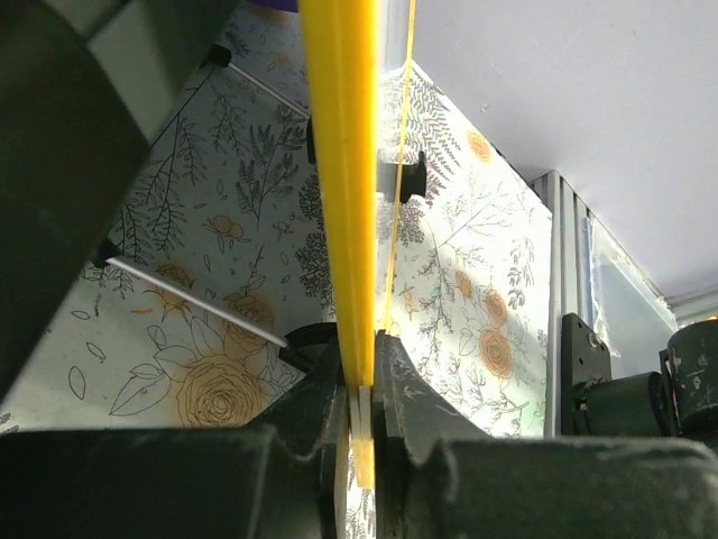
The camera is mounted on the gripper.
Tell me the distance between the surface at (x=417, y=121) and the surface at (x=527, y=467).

402mm.

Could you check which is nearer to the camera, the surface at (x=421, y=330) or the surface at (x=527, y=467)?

The surface at (x=527, y=467).

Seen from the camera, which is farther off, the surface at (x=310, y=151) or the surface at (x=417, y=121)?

The surface at (x=417, y=121).

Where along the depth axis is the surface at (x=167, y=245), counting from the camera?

224mm.

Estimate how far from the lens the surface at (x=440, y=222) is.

373mm.

